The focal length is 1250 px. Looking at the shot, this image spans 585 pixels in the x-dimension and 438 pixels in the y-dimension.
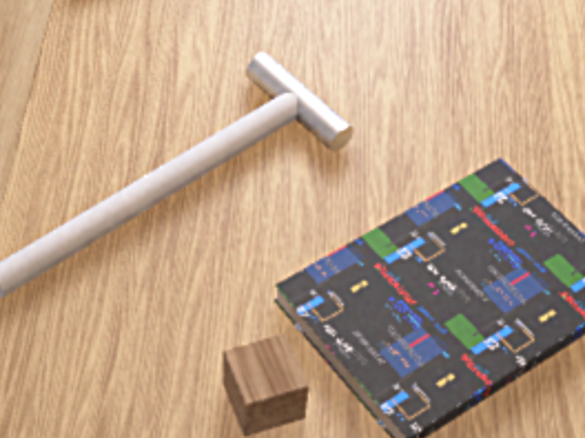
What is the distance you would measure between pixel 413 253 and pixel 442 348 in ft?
0.284

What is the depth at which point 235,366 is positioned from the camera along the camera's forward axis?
34.52 inches

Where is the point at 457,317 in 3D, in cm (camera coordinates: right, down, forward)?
(12.1, 7.3, 94.4)

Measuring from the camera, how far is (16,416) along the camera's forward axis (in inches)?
35.17

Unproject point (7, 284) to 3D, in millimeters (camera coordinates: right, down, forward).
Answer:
(-216, 50, 940)

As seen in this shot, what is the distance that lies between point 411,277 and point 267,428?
0.164m

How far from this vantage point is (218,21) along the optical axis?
3.795ft

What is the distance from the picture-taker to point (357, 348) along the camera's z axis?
3.024 ft

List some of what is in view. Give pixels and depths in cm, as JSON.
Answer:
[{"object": "book", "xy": [453, 299], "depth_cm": 95.3}, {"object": "block", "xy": [264, 383], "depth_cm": 87.0}]

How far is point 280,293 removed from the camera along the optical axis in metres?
0.955

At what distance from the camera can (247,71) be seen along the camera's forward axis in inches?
43.20

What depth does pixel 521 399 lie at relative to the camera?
929 millimetres

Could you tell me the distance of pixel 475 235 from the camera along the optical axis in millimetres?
992
